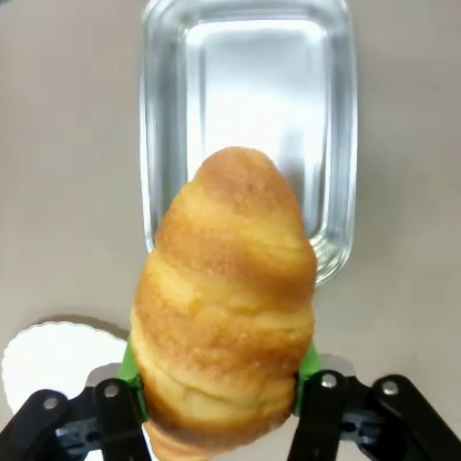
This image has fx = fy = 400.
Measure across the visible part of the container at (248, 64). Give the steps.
Physical size ≈ 12.8 cm
Edge pixels: (141, 130), (356, 130)
Size in pixels = 356 - 141 = 215 px
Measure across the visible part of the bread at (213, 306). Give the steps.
Physical size ≈ 5.5 cm
Edge pixels: (135, 302), (312, 312)
Size in pixels = sqrt((312 - 135)^2 + (312 - 302)^2) = 177 px
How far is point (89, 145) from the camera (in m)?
0.31
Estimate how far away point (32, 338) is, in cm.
35.4
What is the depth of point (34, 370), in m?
0.37
